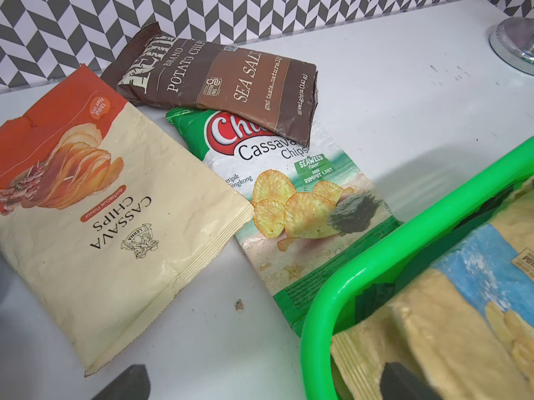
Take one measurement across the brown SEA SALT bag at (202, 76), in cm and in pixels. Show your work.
True size ≈ 27.1 cm
Endpoints: (118, 56), (315, 105)
Size in pixels = sqrt((315 - 118)^2 + (105 - 56)^2) = 203 px
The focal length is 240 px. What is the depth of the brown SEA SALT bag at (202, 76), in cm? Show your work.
Depth = focal length * true size / size in pixels = 240 * 27.1 / 203 = 32.0 cm
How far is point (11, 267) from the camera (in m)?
0.23
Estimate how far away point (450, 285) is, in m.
0.17
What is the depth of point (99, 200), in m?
0.23
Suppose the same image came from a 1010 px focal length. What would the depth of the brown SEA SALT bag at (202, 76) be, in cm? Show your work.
Depth = focal length * true size / size in pixels = 1010 * 27.1 / 203 = 134.8 cm
